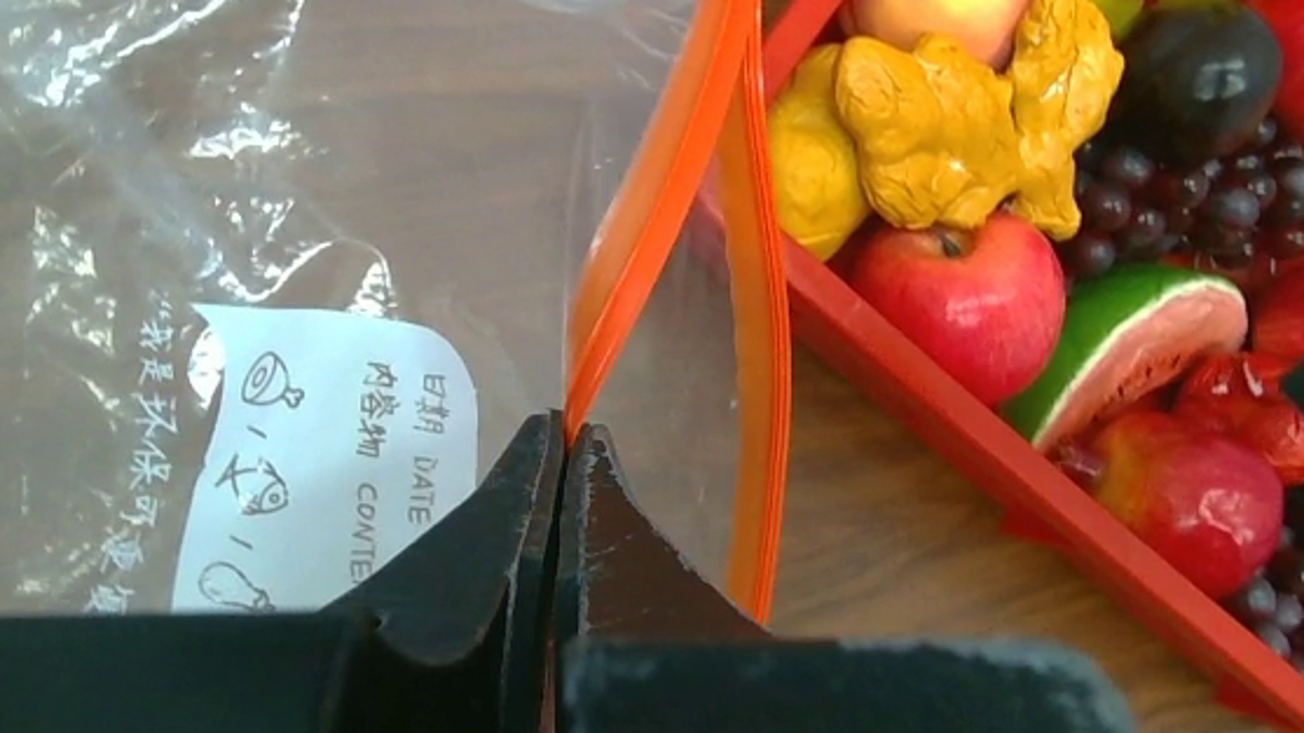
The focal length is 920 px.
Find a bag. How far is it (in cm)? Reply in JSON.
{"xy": [254, 211], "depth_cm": 31.3}
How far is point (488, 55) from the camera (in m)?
0.347
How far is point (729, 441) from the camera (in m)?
0.357
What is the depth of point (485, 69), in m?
0.346
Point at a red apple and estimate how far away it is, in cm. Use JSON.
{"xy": [975, 298], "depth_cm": 31.9}
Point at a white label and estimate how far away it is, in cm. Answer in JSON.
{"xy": [347, 432], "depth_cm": 30.7}
